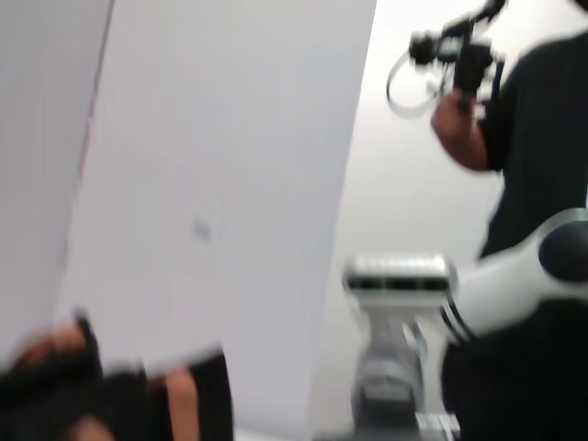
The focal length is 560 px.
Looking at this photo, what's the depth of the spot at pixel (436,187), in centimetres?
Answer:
187.8 cm.
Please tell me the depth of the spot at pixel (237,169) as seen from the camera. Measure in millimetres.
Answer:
877 mm.
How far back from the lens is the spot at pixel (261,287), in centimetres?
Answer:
87.4 cm.
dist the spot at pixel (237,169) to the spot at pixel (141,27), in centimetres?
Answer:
26.8 cm.
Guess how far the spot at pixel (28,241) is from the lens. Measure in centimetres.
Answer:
77.1 cm.
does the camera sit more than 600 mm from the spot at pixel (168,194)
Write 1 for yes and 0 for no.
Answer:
1
